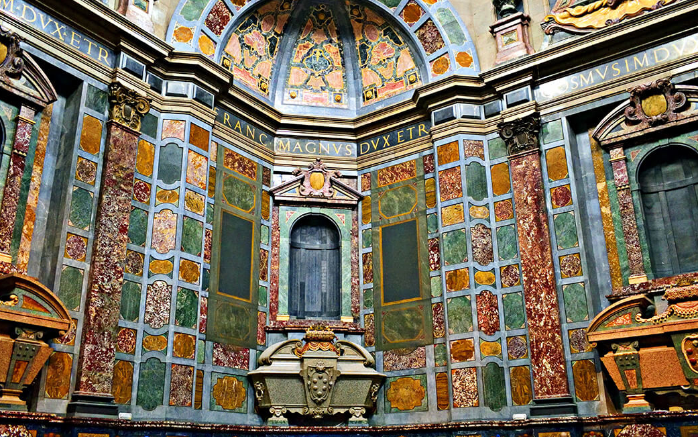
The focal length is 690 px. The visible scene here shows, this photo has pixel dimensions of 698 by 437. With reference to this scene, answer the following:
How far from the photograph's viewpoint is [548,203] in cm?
1459

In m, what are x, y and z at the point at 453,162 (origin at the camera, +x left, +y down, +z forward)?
(-2.36, -1.26, 15.54)

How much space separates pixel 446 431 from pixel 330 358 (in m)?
2.89

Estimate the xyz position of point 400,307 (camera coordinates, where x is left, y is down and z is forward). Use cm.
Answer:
(-117, 202, 1559)

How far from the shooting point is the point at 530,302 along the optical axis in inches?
549

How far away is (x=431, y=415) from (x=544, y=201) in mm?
5090

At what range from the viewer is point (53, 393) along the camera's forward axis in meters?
11.3

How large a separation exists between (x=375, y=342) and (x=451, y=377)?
2.20 m

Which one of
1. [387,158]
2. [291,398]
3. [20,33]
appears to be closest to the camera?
[20,33]

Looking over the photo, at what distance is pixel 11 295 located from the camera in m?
10.8

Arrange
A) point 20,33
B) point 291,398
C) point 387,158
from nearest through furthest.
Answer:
point 20,33 < point 291,398 < point 387,158

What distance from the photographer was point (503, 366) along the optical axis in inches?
549

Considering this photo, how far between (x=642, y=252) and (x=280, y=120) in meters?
8.79

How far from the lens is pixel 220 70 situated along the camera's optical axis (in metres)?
15.3

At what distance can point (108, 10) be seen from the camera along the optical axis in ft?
43.9

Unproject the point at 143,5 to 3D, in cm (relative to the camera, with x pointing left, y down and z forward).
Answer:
(443, -459, 1467)

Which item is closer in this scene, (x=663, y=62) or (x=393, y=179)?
(x=663, y=62)

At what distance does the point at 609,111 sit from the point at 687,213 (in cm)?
264

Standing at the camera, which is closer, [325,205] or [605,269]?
[605,269]

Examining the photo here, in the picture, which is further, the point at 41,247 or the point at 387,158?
the point at 387,158

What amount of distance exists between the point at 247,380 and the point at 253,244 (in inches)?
121

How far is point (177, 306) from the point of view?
13351 millimetres

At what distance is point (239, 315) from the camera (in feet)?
48.6
